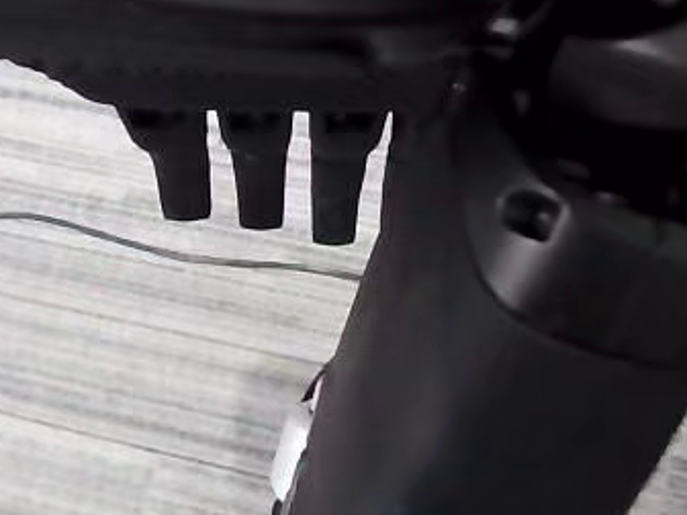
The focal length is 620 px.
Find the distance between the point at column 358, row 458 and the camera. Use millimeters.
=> About 94 millimeters.
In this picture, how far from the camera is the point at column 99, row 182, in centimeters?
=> About 64.8 centimeters.
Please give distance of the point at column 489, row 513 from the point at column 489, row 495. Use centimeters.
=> About 0.4 centimeters.
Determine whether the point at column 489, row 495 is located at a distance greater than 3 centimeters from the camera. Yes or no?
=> Yes.
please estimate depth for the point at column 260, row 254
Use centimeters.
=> About 62.3 centimeters.
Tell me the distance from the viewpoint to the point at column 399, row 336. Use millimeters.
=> About 82 millimeters.
